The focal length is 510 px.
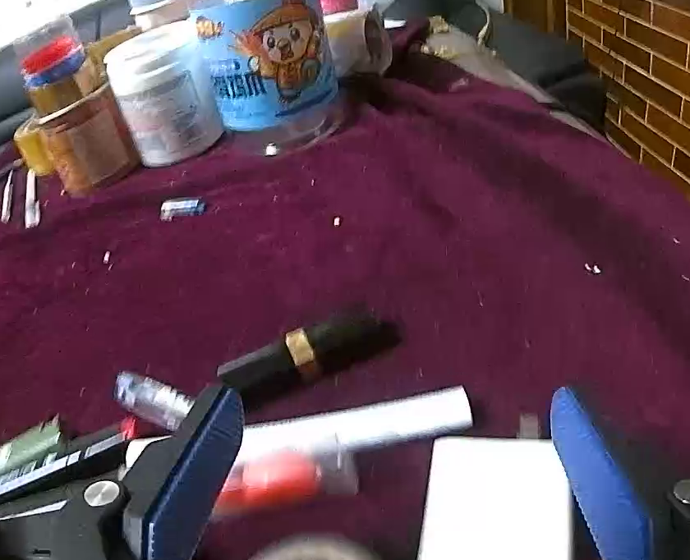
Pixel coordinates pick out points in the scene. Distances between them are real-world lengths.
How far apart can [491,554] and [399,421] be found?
66 mm

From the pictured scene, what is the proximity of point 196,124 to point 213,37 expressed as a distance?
0.308 feet

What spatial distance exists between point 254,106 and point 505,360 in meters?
0.254

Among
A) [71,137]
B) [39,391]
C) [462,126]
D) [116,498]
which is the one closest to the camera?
[116,498]

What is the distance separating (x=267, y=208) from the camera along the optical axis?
0.327 metres

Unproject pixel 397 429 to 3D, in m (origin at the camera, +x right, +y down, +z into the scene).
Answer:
(0.019, 0.055, 0.180)

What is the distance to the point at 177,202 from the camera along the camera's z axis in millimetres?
341

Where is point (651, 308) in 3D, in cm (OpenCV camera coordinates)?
(13.6, 1.4, 19.6)

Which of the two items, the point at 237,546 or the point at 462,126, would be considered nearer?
the point at 237,546

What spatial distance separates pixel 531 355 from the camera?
0.665 feet

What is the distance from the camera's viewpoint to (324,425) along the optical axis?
0.183 meters

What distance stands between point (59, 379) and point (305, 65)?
0.263 m

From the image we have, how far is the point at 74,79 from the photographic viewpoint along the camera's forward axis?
1.155 ft

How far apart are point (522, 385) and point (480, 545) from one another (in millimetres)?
82

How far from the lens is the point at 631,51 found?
80.9 centimetres

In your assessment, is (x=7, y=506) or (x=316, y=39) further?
(x=316, y=39)

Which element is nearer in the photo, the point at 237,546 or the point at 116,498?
the point at 116,498

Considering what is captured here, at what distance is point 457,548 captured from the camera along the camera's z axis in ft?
0.421

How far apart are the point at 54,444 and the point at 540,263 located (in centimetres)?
25.1

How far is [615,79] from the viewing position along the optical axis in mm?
898

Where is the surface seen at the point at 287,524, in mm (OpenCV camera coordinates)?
(-23, 90, 171)

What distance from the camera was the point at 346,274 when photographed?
0.264 m

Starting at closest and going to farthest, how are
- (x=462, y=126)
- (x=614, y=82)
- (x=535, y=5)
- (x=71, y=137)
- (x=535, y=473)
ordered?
(x=535, y=473) → (x=462, y=126) → (x=71, y=137) → (x=614, y=82) → (x=535, y=5)
